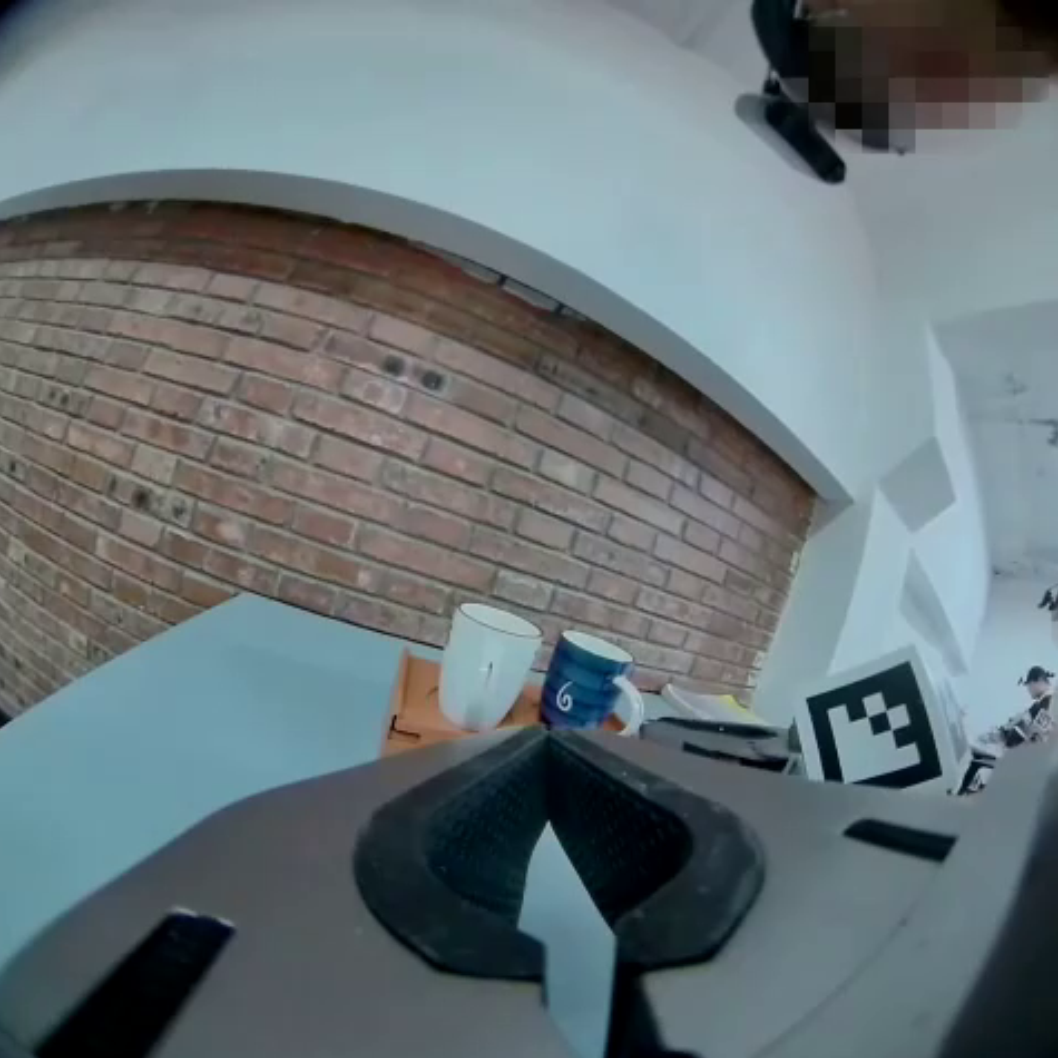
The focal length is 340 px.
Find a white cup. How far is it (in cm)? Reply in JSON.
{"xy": [491, 651], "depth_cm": 24.2}
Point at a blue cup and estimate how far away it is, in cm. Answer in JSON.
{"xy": [589, 671], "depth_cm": 27.8}
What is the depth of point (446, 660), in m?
0.257
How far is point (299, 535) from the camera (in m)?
0.484
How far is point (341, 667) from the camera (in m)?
0.391
